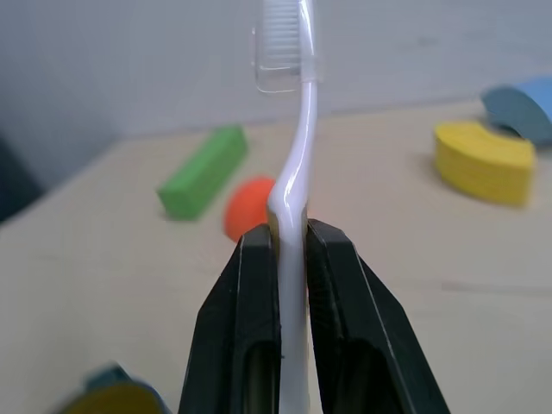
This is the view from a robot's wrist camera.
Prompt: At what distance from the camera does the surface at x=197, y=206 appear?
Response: About 0.442 m.

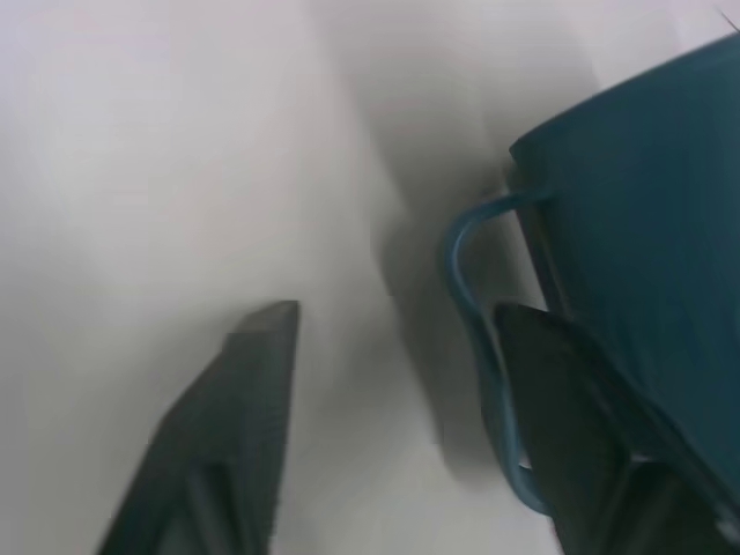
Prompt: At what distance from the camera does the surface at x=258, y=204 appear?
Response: About 0.104 m.

